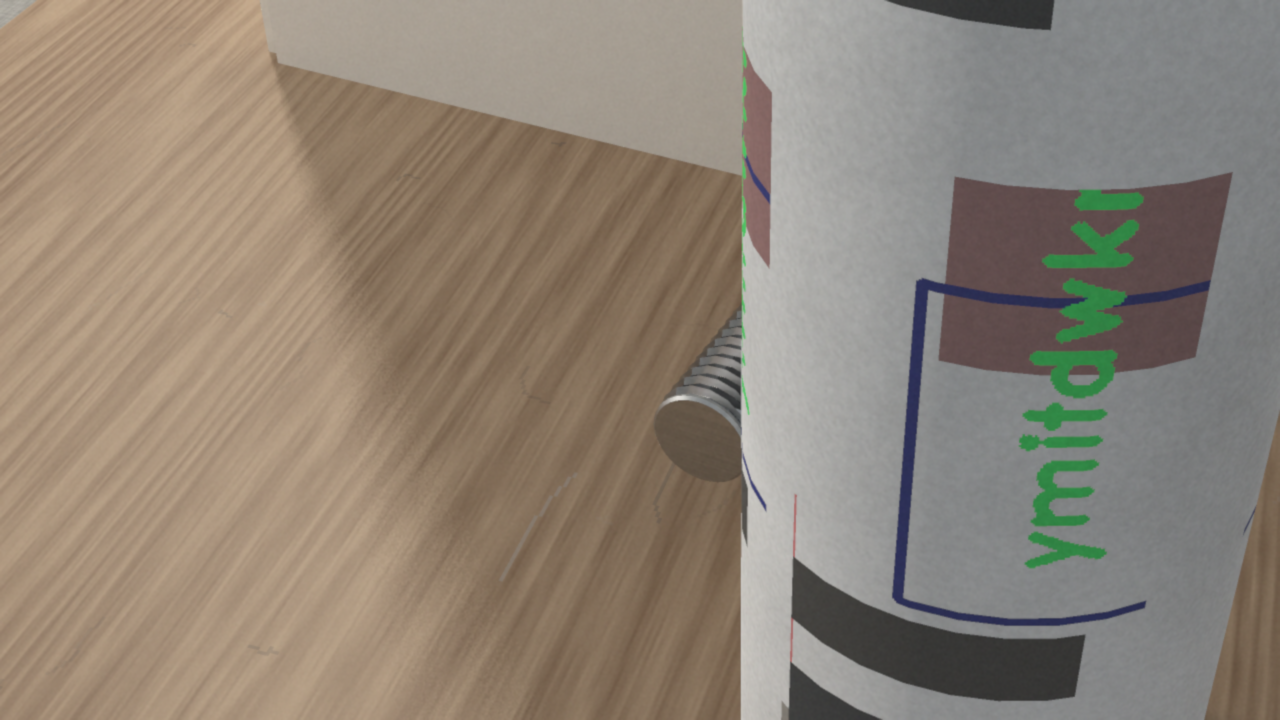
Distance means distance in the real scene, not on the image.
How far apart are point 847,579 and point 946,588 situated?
0.034 feet

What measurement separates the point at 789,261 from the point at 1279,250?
41 mm

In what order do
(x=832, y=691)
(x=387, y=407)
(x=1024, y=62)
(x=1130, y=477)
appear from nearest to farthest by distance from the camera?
(x=1024, y=62) < (x=1130, y=477) < (x=832, y=691) < (x=387, y=407)

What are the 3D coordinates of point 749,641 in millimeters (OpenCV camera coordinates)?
(12, 31, 196)

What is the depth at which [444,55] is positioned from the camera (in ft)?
1.199

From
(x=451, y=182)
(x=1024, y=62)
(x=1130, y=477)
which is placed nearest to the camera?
(x=1024, y=62)

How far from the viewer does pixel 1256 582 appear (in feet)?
0.839

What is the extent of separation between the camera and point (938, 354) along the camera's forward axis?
0.149 m

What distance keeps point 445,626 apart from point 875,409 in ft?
0.377

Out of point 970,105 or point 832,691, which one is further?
point 832,691

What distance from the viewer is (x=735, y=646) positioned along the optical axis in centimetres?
24.9

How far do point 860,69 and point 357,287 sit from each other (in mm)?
196

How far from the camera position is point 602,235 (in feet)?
1.089

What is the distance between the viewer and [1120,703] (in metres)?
0.175

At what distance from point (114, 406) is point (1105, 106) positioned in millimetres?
207

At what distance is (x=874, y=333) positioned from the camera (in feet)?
0.496

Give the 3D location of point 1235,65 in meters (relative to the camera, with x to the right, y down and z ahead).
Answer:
(0.044, -0.022, 0.131)

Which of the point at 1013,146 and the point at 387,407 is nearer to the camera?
the point at 1013,146

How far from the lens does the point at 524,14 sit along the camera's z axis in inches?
13.76

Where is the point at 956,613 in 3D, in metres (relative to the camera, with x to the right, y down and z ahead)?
(0.030, 0.024, 0.166)

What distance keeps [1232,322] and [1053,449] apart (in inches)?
0.71

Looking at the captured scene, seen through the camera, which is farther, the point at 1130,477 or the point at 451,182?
the point at 451,182

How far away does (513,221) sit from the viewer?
337 mm
